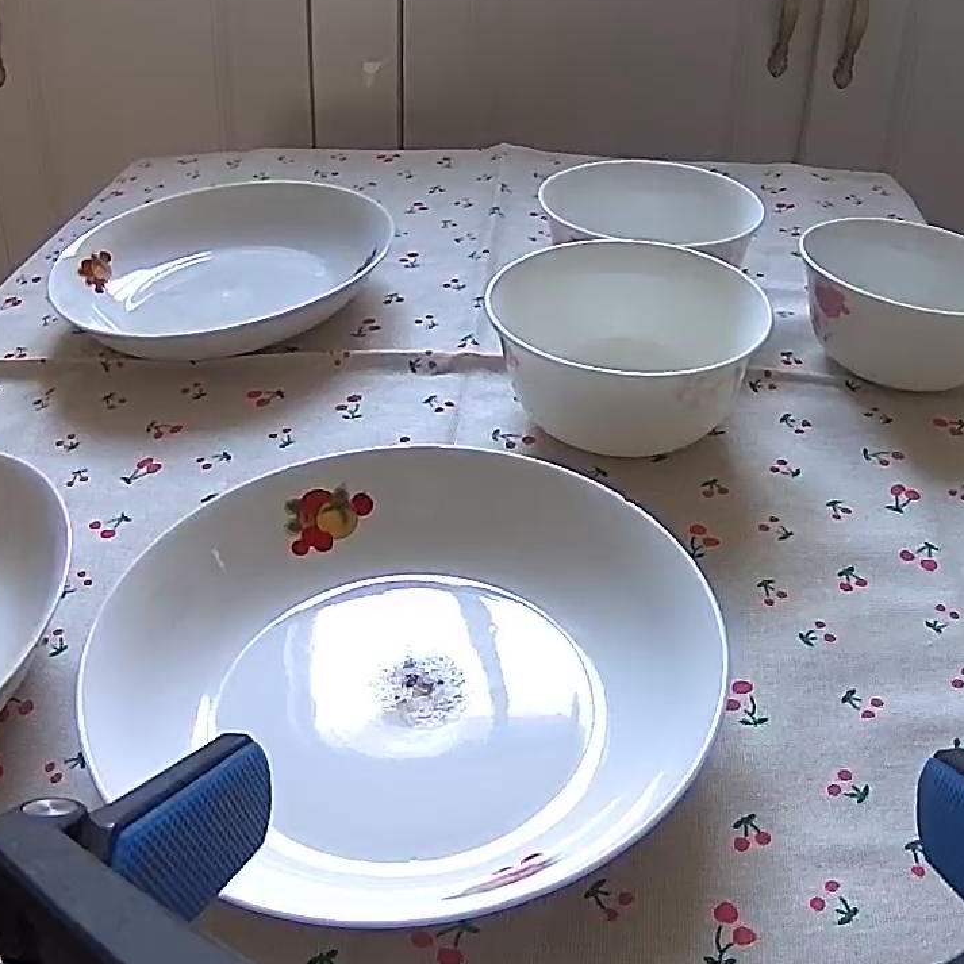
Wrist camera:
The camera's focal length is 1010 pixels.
The white bowl located at (634, 307) doesn't move. Which way, right or left, does the white plate located at (477, 667) need to travel in the image to reach it?
Right
Horizontally in the photo, is the path from the cherry-print cloth located at (920, 569) to the white plate located at (477, 667) to the right or to the left?
Left
is a 50 mm opening between the fingers too small for the white bowl located at (634, 307)? Return a boolean.
True
